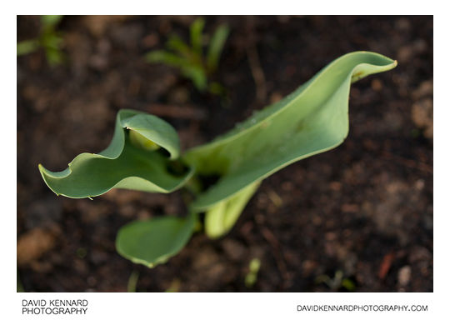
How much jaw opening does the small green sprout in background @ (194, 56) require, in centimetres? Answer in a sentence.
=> The small green sprout in background @ (194, 56) measures 3.9 centimetres across.
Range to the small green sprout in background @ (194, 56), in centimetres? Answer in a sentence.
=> The range from the camera to the small green sprout in background @ (194, 56) is 32.4 centimetres.
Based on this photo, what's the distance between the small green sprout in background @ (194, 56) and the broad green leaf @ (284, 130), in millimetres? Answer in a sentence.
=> The estimated distance from the broad green leaf @ (284, 130) to the small green sprout in background @ (194, 56) is 96 millimetres.
